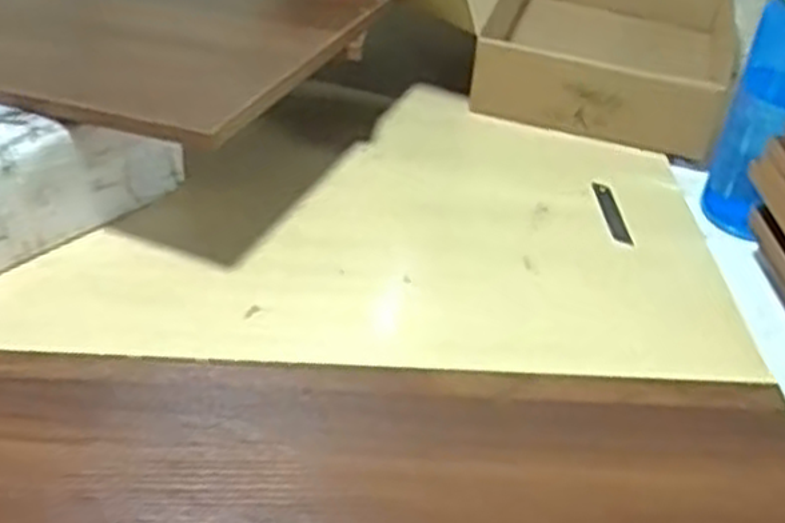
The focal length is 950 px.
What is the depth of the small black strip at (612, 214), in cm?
92.1
